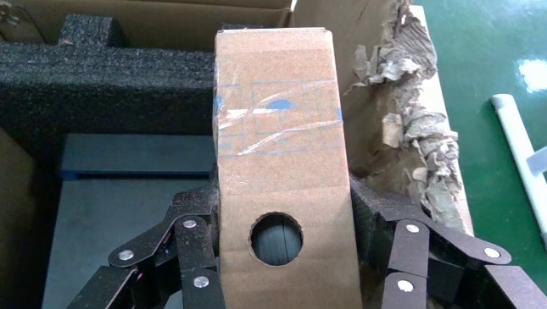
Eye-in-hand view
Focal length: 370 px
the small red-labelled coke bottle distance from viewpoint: No small red-labelled coke bottle in this image.
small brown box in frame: True.
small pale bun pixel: Small pale bun not found.
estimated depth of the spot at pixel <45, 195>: 0.41 meters.
